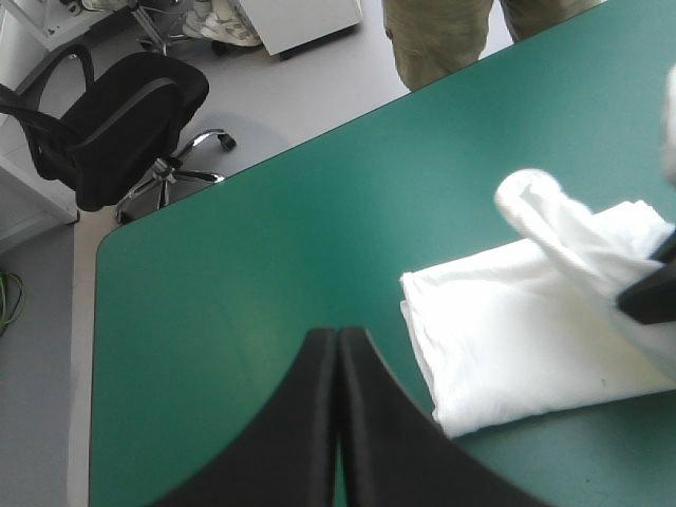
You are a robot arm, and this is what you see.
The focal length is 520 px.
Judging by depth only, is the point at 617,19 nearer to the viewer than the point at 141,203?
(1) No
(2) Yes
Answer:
(2)
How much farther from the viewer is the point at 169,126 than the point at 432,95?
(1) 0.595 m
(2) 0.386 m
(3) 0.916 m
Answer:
(3)
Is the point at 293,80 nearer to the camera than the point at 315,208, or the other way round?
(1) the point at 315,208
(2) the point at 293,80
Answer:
(1)
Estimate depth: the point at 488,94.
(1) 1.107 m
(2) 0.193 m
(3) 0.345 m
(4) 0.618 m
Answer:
(4)
